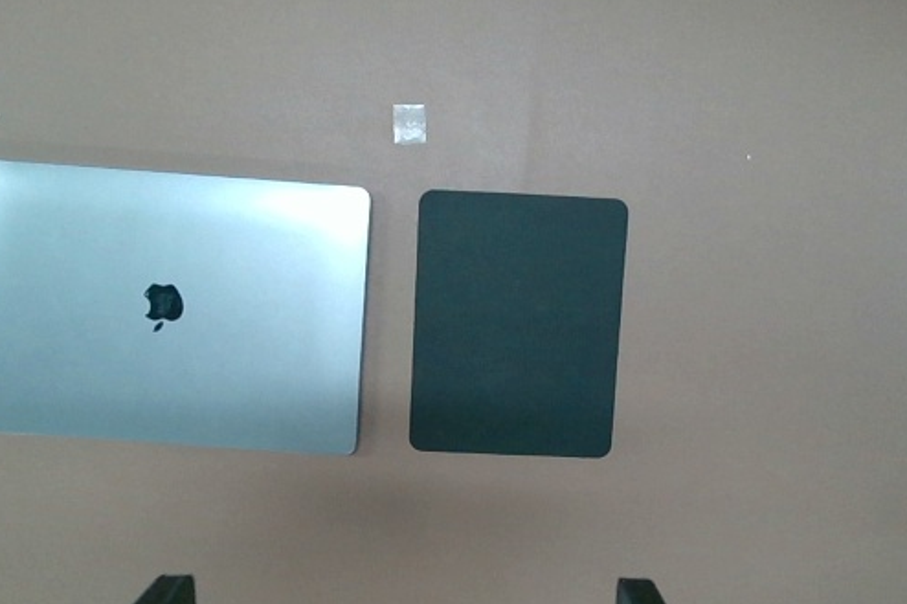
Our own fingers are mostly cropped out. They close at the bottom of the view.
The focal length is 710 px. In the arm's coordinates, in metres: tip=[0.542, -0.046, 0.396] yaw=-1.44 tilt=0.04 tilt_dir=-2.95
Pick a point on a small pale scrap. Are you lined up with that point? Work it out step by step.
Small pale scrap: at (406, 114)
Where the gripper would land: (437, 337)
Gap right in the image ≈ -0.019 m
Gap up in the image ≈ 0.172 m
Image right, in the arm's axes = (cos(yaw), sin(yaw)) = (cos(-1.44), sin(-1.44)) = (0.130, -0.991)
Image up, in the arm's axes = (-sin(yaw), cos(yaw)) = (0.991, 0.130)
Move = gap right · image right + gap up · image up = -0.019 · (0.130, -0.991) + 0.172 · (0.991, 0.130) = (0.168, 0.041) m
Target = tip + move = (0.542, -0.046) + (0.168, 0.041) = (0.710, -0.005) m
Distance to move = √(0.168² + 0.041²) = 0.173 m
Lined up (within 0.02 m)? 0.173 ≥ 0.02, so no
